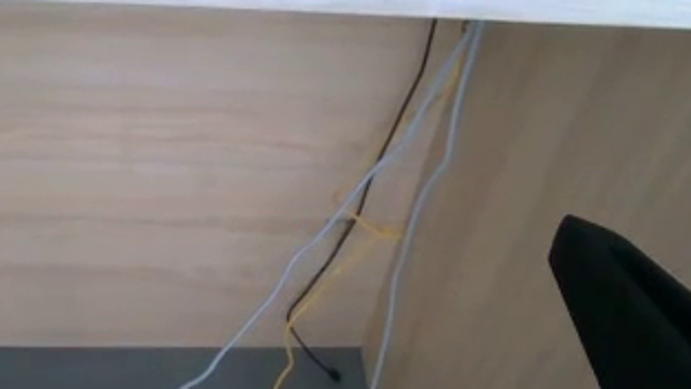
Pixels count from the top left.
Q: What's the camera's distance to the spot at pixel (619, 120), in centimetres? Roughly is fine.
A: 65 cm
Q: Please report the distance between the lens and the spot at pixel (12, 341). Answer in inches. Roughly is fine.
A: 46 in
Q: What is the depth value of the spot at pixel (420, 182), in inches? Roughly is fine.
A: 41 in
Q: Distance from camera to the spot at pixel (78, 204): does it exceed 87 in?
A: no
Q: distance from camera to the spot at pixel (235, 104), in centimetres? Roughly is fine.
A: 94 cm
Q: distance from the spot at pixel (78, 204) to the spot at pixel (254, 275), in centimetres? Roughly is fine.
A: 30 cm
